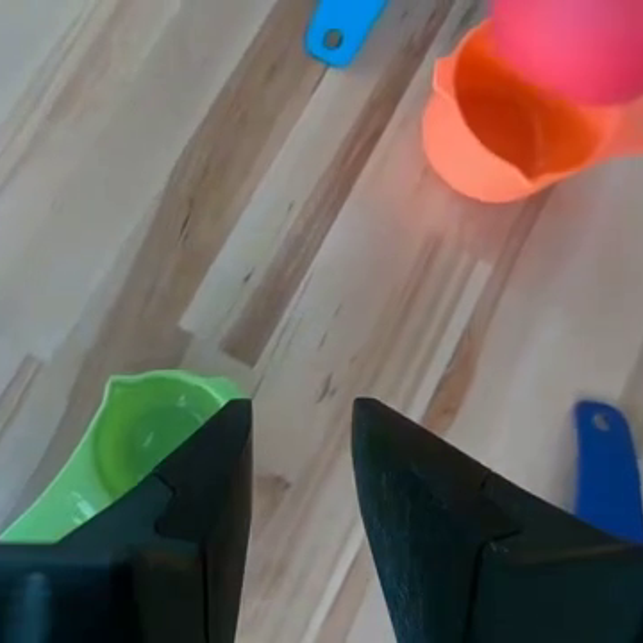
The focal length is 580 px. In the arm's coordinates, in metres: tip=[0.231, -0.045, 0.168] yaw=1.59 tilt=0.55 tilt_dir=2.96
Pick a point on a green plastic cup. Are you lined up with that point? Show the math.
Green plastic cup: at (158, 402)
Going straight down, the gripper lands at: (234, 436)
Error right in the picture: about -0.037 m
Error up in the picture: about 0.015 m
Picture right, in the arm's axes = (cos(yaw), sin(yaw)) = (cos(1.59), sin(1.59)) = (-0.019, 1.000)
Picture up, in the arm's axes = (-sin(yaw), cos(yaw)) = (-1.000, -0.019)
Move = error right * picture right + error up * picture up = -0.037 * (-0.019, 1.000) + 0.015 * (-1.000, -0.019) = (-0.014, -0.037) m
Target = tip + move = (0.231, -0.045) + (-0.014, -0.037) = (0.217, -0.082) m
Distance to move = sqrt((-0.014)^2 + (-0.037)^2) = 0.040 m
Lined up (within 0.02 m)? 0.040 >= 0.02, so no
